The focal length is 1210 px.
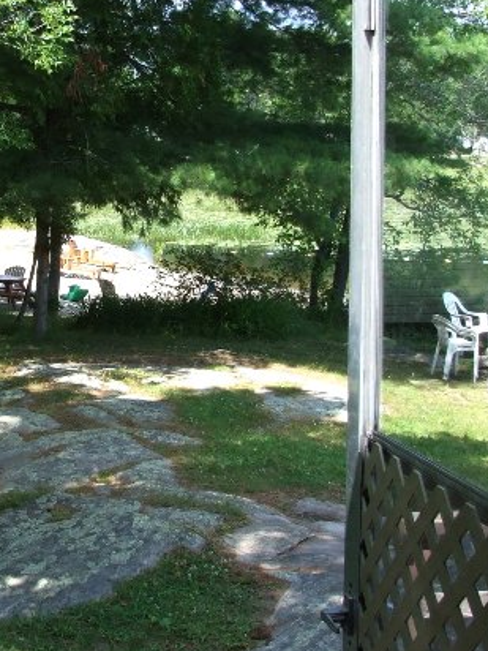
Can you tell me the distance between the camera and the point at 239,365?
14.7 m

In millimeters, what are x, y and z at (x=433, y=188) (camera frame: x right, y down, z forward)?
(357, -258, 2320)

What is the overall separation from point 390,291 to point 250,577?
4.34 metres

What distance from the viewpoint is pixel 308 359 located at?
15681 millimetres

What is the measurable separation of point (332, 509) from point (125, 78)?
8.71 meters

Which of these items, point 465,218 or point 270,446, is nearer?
point 465,218

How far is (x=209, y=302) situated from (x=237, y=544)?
10.4 meters

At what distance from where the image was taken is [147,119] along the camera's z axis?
15382mm

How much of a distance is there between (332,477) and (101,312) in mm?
8326

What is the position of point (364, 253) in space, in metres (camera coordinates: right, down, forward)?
(0.25, -0.15, 2.53)

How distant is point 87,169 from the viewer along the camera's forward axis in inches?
563

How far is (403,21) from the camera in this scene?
2.44 metres

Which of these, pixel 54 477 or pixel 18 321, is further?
pixel 18 321

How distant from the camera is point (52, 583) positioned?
6362mm

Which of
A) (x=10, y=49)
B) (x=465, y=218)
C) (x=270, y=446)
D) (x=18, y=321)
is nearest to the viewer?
(x=465, y=218)

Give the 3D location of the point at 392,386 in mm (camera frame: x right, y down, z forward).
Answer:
(305, 126, 2515)

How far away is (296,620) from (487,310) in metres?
3.96

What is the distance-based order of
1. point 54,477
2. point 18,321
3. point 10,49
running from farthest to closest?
point 18,321 → point 10,49 → point 54,477

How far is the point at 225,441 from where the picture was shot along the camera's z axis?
10.4 metres

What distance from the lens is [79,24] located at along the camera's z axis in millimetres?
15117

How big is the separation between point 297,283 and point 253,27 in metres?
4.49

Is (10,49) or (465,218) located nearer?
(465,218)

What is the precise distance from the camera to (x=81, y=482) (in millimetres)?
8427
